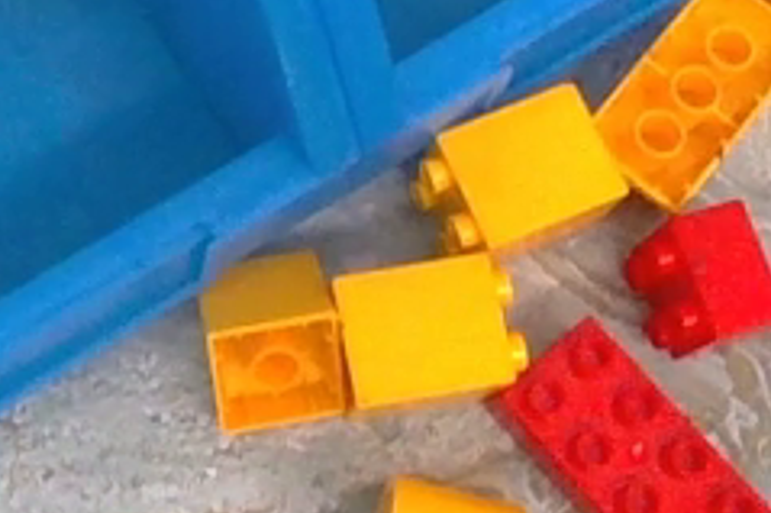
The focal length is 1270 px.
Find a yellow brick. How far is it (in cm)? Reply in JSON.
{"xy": [701, 82], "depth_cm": 32.9}
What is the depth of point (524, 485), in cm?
31.9
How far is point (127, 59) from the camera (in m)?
0.350
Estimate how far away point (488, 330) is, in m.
0.300
